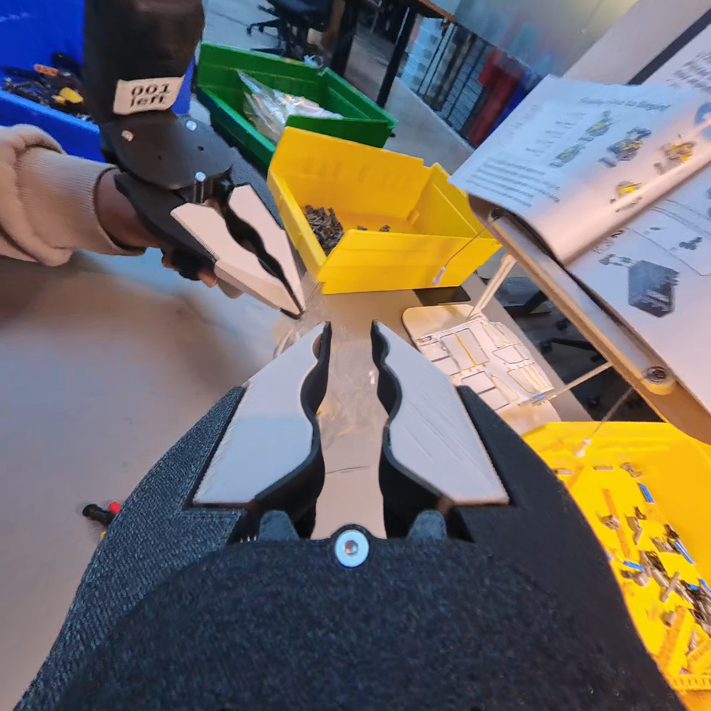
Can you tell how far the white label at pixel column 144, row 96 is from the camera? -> The camera is 179 mm from the white label at pixel column 144, row 96.
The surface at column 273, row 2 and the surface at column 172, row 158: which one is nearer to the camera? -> The surface at column 172, row 158 sits closer.
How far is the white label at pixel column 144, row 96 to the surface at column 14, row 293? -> Estimated: 203 mm.
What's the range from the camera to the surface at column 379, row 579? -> That's 48 mm.
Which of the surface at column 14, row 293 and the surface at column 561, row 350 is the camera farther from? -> My answer is the surface at column 561, row 350.
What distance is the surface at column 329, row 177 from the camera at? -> Looks like 456 mm.
